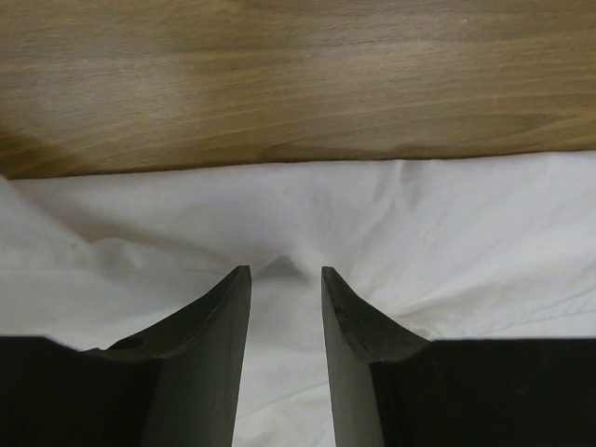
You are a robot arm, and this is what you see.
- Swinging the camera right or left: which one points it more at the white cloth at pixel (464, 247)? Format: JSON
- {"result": "right"}
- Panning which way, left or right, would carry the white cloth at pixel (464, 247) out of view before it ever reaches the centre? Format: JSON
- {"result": "left"}
